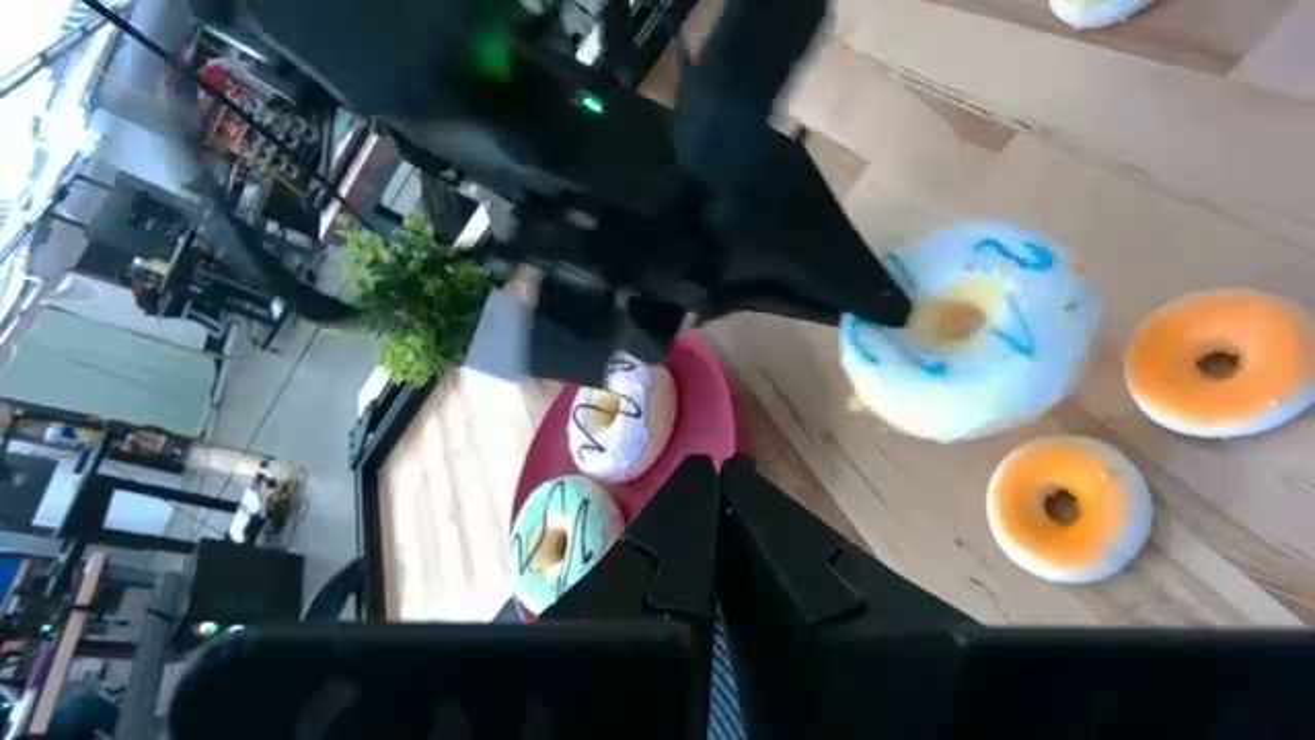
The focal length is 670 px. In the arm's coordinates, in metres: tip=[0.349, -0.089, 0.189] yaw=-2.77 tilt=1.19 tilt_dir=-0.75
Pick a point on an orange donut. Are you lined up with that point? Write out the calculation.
Orange donut: at (1221, 350)
Going straight down, the gripper lands at: (1123, 673)
Error right in the picture ≈ 0.066 m
Error up in the picture ≈ 0.082 m
Picture right, in the arm's axes = (cos(yaw), sin(yaw)) = (cos(-2.77), sin(-2.77)) = (-0.932, -0.363)
Picture up, in the arm's axes = (-sin(yaw), cos(yaw)) = (0.363, -0.932)
Move = error right * picture right + error up * picture up = 0.066 * (-0.932, -0.363) + 0.082 * (0.363, -0.932) = (-0.032, -0.100) m
Goal = tip + move = (0.349, -0.089) + (-0.032, -0.100) = (0.317, -0.189) m
Length of the move = sqrt((-0.032)^2 + (-0.100)^2) = 0.105 m
Lined up (within 0.02 m)? 0.105 >= 0.02, so no
